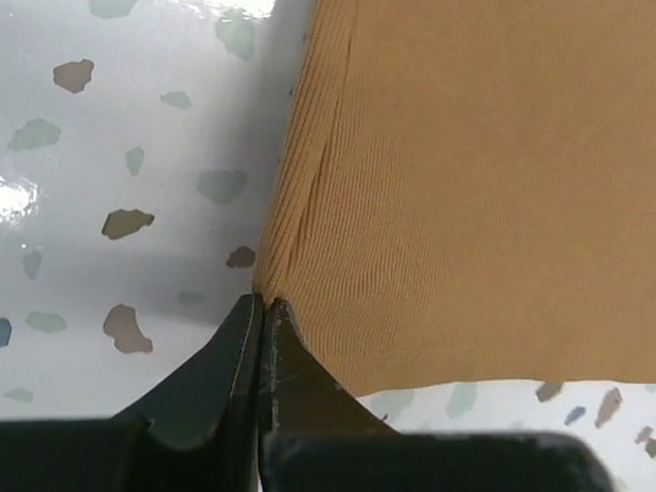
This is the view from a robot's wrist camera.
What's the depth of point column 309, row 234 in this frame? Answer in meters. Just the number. 0.179
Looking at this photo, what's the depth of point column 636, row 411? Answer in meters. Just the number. 0.276
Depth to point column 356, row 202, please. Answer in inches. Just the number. 7.1
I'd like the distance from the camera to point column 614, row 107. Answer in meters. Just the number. 0.204
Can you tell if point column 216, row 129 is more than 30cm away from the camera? No.
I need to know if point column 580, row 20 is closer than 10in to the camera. Yes.
